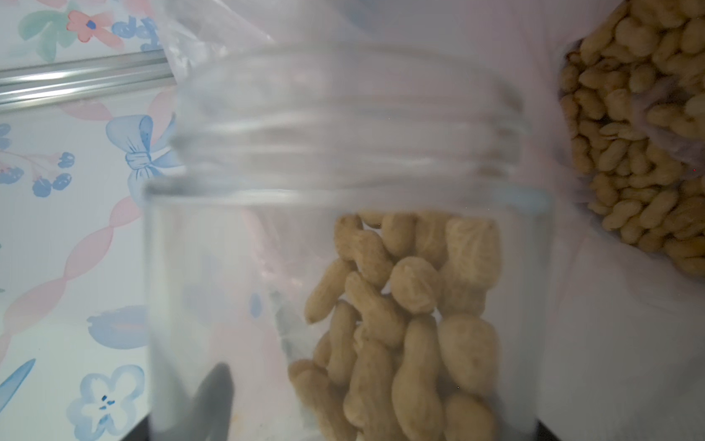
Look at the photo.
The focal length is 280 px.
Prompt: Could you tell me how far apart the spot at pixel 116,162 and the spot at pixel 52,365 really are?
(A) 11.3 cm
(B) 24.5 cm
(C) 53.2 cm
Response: (B)

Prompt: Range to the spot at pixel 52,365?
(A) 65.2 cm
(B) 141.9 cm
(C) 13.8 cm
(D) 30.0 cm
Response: (D)

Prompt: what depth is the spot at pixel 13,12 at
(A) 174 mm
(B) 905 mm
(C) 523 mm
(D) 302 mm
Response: (D)

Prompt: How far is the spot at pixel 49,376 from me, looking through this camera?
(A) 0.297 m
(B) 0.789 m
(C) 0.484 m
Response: (A)

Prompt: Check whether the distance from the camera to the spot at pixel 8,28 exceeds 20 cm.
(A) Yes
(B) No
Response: (A)

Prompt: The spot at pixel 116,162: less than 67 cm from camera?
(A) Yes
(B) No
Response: (A)

